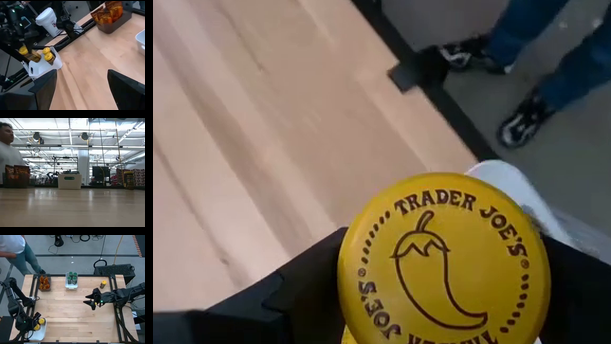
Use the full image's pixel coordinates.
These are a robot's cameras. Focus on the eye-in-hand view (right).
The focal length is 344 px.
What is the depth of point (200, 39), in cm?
32.9
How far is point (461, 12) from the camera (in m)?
1.31
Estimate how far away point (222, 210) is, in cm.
29.2
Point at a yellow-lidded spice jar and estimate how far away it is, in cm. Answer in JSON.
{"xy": [443, 273], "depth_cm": 7.4}
